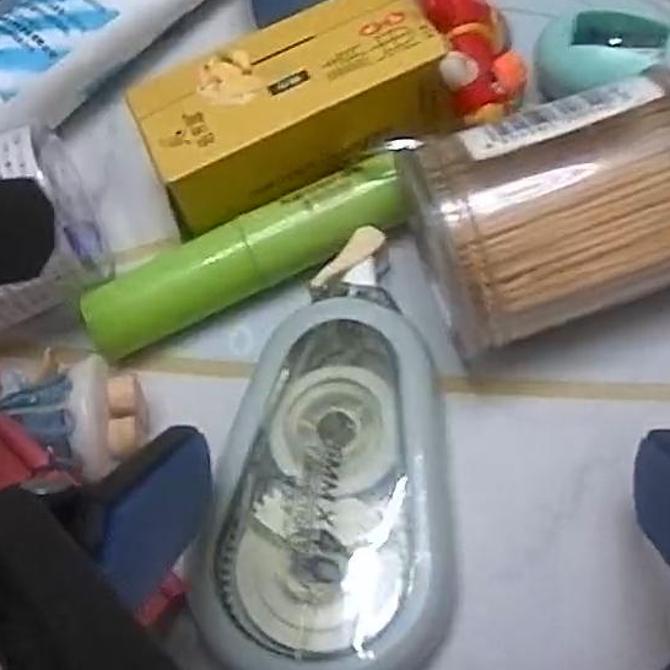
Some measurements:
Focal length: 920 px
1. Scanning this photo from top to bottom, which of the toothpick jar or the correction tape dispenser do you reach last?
the correction tape dispenser
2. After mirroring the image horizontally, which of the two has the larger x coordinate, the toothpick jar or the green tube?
the green tube
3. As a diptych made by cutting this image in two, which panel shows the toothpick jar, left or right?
right
